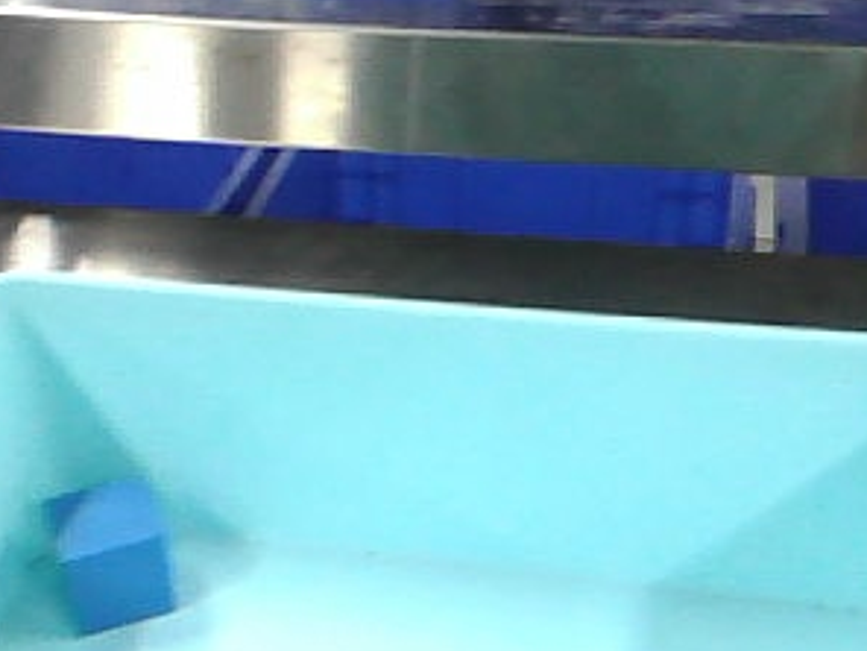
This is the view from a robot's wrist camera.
1. Considering the gripper fingers open to 73 mm, is the blue cube at x=106, y=529 narrow enough to fit between them?
(A) No
(B) Yes
(B) Yes
2. Determine whether the blue cube at x=106, y=529 must move left or right to become horizontally centred in the image.
(A) right
(B) left
(A) right
